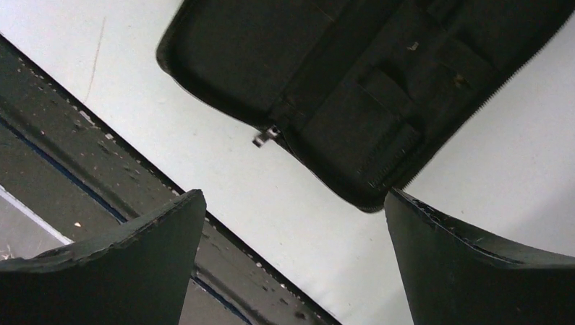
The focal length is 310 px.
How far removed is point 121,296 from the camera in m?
0.080

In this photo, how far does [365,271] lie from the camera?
0.292 m

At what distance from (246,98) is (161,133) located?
0.290ft

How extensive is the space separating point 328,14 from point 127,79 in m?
0.172

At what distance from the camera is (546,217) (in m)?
0.256

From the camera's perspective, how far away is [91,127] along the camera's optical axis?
277 mm

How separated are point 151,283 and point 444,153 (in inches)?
9.20

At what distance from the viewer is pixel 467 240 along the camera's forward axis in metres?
0.083

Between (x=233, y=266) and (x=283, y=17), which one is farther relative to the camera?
(x=233, y=266)

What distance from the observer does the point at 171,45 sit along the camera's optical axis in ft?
0.701

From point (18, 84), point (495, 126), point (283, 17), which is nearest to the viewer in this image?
point (283, 17)

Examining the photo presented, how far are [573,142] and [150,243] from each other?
0.997 ft

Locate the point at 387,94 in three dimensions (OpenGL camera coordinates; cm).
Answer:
(7.4, 5.0, -22.6)

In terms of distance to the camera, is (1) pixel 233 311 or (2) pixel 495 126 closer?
(2) pixel 495 126

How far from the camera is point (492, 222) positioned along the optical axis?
26.3cm

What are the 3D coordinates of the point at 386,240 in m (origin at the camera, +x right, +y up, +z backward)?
(0.090, -0.071, -0.280)

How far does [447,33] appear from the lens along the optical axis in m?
0.214

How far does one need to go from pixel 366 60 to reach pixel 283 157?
10.2 centimetres

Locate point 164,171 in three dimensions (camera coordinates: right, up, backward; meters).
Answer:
(-0.111, -0.008, -0.283)

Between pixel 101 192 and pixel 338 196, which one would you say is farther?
pixel 101 192

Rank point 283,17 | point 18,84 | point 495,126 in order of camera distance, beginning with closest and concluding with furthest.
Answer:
point 283,17
point 495,126
point 18,84

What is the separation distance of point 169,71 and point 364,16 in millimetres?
143

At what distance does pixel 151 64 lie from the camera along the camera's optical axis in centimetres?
25.6
